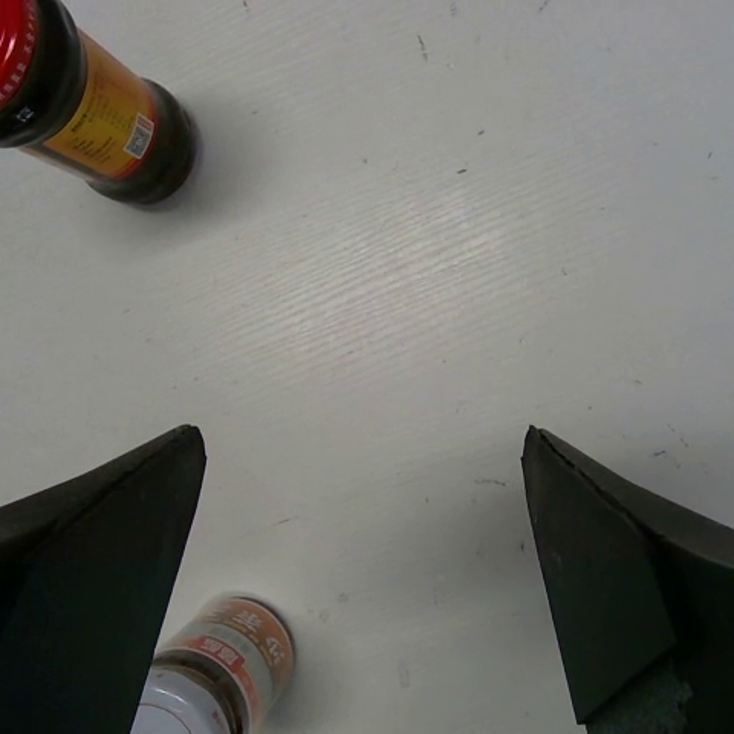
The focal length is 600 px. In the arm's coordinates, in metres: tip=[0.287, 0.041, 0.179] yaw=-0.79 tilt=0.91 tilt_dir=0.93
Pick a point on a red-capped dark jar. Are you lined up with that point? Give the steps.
Red-capped dark jar: at (5, 72)
Going straight down, the gripper lands at: (434, 412)
Gap right in the image ≈ -0.135 m
Gap up in the image ≈ 0.121 m
Image right, in the arm's axes = (cos(yaw), sin(yaw)) = (cos(-0.79), sin(-0.79)) = (0.704, -0.710)
Image up, in the arm's axes = (-sin(yaw), cos(yaw)) = (0.710, 0.704)
Move = gap right × image right + gap up × image up = -0.135 × (0.704, -0.710) + 0.121 × (0.710, 0.704) = (-0.009, 0.181) m
New position = tip + move = (0.287, 0.041) + (-0.009, 0.181) = (0.278, 0.222) m
Distance to move = √((-0.009)² + 0.181²) = 0.181 m
Lined up (within 0.02 m)? 0.181 ≥ 0.02, so no
